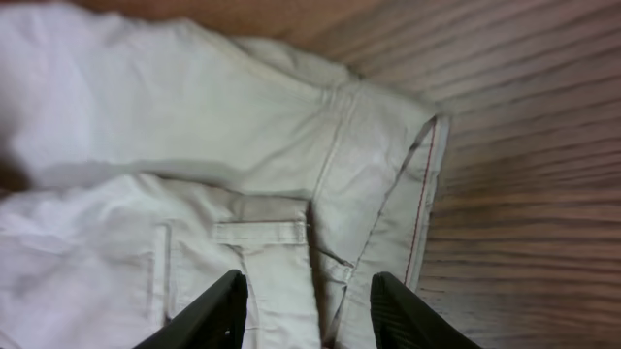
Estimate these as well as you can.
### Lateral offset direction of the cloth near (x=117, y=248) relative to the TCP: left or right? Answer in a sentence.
Pretty sure it's left.

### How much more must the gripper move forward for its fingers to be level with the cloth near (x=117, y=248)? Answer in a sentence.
That'd be 0.110 m.

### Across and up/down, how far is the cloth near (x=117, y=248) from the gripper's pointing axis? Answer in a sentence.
Shift 0.138 m left and 0.072 m down.

